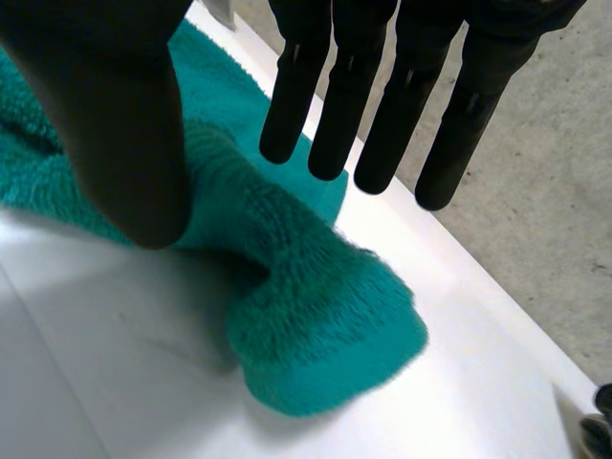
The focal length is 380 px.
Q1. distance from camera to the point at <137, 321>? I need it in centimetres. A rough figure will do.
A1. Depth: 12 cm.

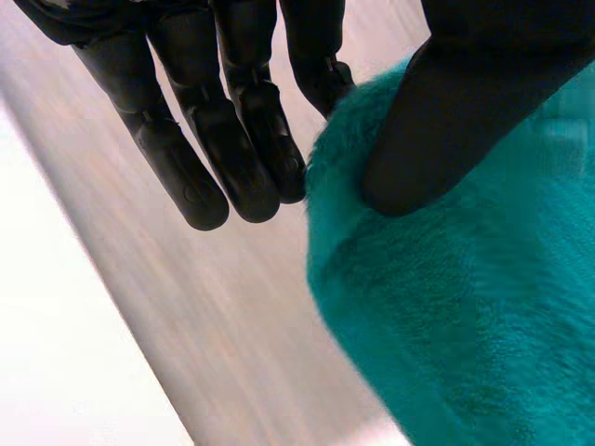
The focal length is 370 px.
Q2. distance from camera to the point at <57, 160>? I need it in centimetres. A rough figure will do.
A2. Depth: 46 cm.

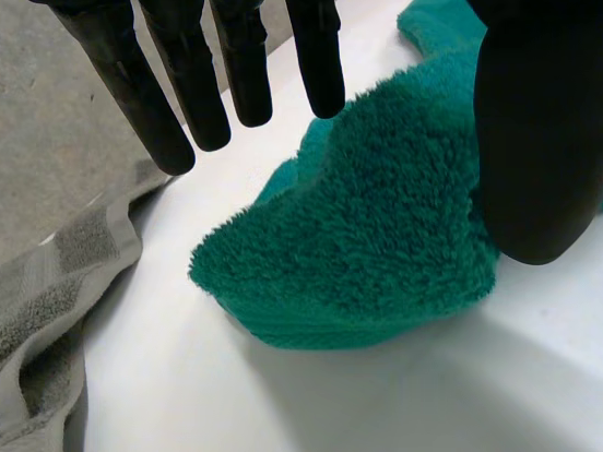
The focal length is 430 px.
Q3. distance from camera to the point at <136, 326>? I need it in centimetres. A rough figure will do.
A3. Depth: 29 cm.

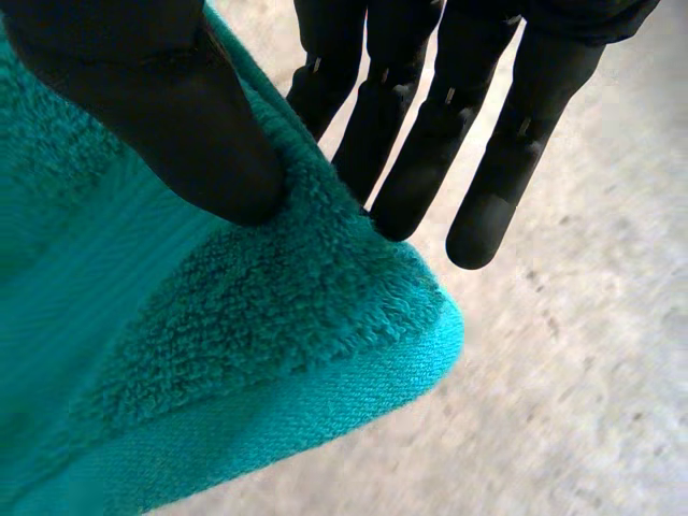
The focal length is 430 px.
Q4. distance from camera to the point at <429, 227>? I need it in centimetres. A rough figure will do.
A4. Depth: 61 cm.

